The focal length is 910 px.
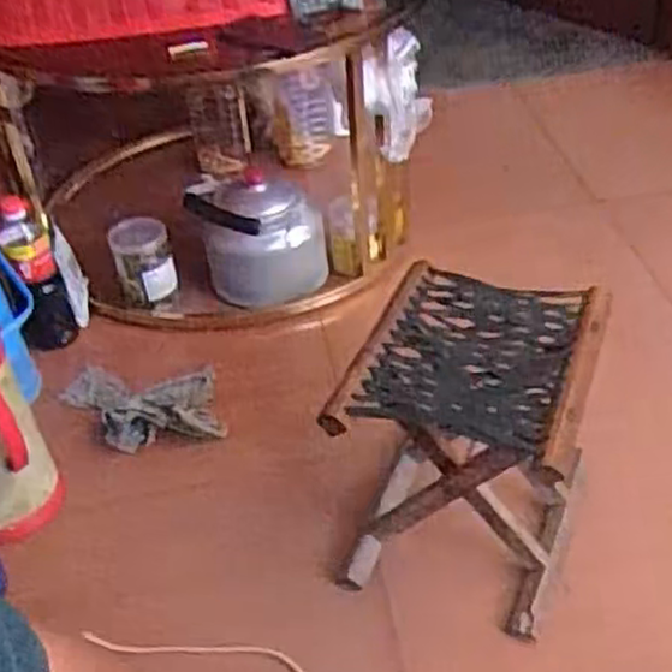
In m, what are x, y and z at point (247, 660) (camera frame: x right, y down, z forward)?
(-0.105, 0.383, 1.061)

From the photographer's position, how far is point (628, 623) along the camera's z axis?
1.069m

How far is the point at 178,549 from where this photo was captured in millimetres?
1207

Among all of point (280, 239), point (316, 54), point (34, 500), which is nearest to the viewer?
point (34, 500)

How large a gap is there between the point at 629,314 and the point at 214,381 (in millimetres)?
667

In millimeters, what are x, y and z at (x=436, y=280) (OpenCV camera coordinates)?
(126, -68, 1144)

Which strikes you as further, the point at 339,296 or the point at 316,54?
the point at 339,296

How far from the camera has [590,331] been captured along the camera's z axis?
1.048 m

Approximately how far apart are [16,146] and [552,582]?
3.588ft

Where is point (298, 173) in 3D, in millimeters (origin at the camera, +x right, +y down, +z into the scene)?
(-78, -341, 1956)

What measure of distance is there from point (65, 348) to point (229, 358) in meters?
0.266

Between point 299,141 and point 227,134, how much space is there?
0.506 feet

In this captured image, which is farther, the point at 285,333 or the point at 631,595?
the point at 285,333

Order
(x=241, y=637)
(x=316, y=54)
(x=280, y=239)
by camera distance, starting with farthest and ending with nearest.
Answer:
(x=280, y=239) > (x=316, y=54) > (x=241, y=637)

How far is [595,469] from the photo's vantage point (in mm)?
1269

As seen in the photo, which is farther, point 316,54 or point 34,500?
point 316,54

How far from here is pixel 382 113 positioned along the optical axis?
4.646 feet

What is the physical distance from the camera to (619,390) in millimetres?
1373

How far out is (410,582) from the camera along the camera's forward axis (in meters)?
1.122

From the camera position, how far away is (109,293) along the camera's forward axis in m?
1.581

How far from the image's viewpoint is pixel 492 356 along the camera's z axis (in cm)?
104.0

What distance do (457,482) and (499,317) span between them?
8.07 inches

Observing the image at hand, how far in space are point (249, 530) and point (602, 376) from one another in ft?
1.913
